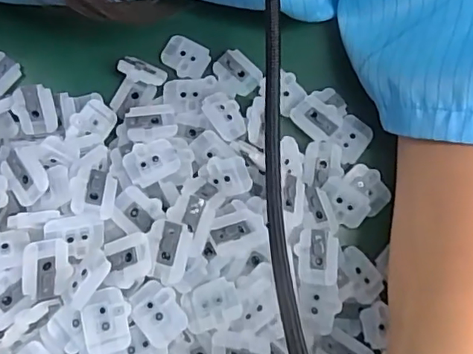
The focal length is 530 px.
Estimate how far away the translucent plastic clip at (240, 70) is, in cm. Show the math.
Opposite edges: (220, 56), (253, 91)
True size ≈ 2.2 cm
Apparent size = sqrt((253 - 220)^2 + (91 - 56)^2) = 48 px
Distance from the camera = focal length * true size / apparent size = 530 * 2.2 / 48 = 24.3 cm
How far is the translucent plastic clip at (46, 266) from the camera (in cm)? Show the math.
Opposite edges: (44, 239), (43, 301)
True size ≈ 2.2 cm
Apparent size = sqrt((44 - 43)^2 + (301 - 239)^2) = 62 px
Distance from the camera = focal length * true size / apparent size = 530 * 2.2 / 62 = 18.8 cm
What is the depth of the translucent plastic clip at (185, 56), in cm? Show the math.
Opposite edges: (164, 47), (205, 70)
True size ≈ 2.2 cm
Apparent size = sqrt((205 - 164)^2 + (70 - 47)^2) = 47 px
Distance from the camera = focal length * true size / apparent size = 530 * 2.2 / 47 = 24.8 cm
